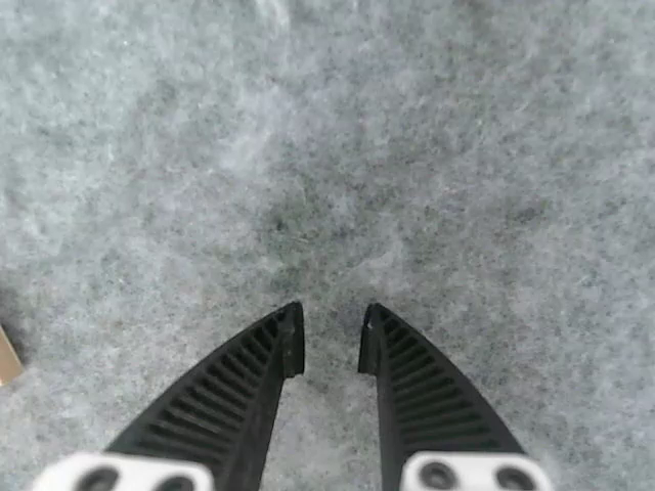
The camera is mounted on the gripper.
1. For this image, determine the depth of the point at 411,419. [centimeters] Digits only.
8.8
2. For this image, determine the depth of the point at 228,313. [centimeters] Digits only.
13.2
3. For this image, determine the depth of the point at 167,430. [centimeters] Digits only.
8.2
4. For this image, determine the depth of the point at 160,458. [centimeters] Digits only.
7.5
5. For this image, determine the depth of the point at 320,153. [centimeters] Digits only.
12.5
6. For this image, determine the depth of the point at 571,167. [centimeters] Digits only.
12.4
